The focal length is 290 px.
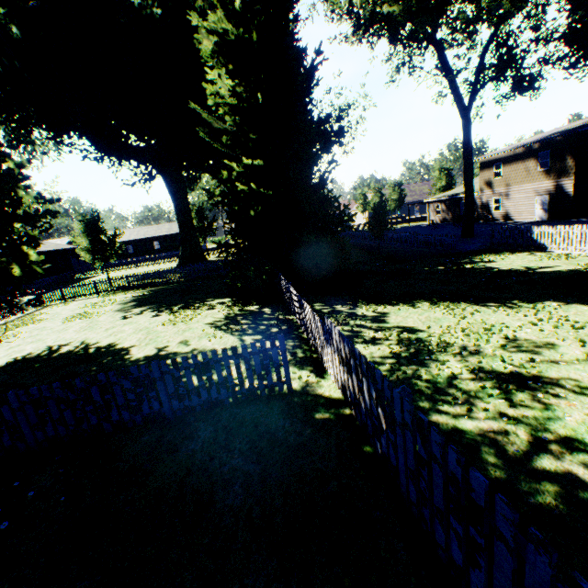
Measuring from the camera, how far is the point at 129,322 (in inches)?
560

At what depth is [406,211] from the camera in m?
70.8

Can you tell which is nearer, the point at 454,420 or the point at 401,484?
the point at 401,484

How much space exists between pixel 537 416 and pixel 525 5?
1223 inches

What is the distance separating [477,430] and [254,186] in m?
11.0

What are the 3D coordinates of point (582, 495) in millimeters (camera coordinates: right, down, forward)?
(3344, 2334, 3402)

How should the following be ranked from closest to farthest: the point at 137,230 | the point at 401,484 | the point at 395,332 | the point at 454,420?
the point at 401,484
the point at 454,420
the point at 395,332
the point at 137,230

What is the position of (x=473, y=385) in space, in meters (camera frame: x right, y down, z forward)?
(3.44, 1.75, 5.64)

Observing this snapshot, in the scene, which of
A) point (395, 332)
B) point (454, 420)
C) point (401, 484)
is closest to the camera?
point (401, 484)

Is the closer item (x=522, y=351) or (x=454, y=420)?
(x=454, y=420)

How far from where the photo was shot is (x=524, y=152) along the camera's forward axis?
28188 mm

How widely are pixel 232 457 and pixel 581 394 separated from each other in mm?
5929

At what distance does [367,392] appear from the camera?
4.24 m

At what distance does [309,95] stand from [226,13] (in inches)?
176

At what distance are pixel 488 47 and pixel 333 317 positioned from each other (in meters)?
26.2

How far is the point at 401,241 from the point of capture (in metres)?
24.5

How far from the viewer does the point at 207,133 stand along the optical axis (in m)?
31.5

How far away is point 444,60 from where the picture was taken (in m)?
22.1

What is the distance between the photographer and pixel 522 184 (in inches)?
1140

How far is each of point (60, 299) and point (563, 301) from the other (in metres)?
30.5

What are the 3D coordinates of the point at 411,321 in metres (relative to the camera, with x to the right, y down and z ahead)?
(3.64, 0.84, 9.12)

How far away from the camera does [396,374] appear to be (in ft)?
21.0

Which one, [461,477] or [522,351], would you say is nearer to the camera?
[461,477]
